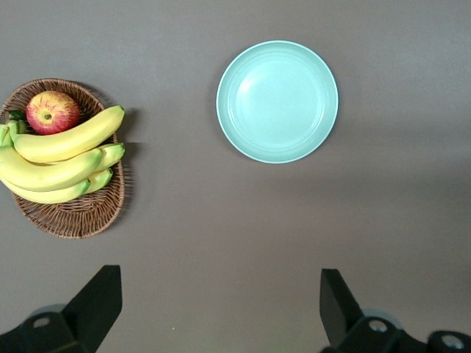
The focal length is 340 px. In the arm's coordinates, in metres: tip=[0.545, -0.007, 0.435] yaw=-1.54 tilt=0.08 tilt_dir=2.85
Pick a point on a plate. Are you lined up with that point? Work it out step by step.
Plate: pixel (277, 99)
Spot straight below the gripper: (243, 155)
Error right in the picture ~ 0.061 m
Error up in the picture ~ 0.095 m
Picture right, in the arm's axes = (cos(yaw), sin(yaw)) = (cos(-1.54), sin(-1.54)) = (0.031, -1.000)
Picture up, in the arm's axes = (-sin(yaw), cos(yaw)) = (1.000, 0.031)
Move = error right * picture right + error up * picture up = 0.061 * (0.031, -1.000) + 0.095 * (1.000, 0.031) = (0.097, -0.058) m
Goal = tip + move = (0.545, -0.007) + (0.097, -0.058) = (0.642, -0.065) m
Distance to move = sqrt(0.097**2 + (-0.058)**2) = 0.113 m
Lined up (within 0.02 m)? 0.113 >= 0.02, so no
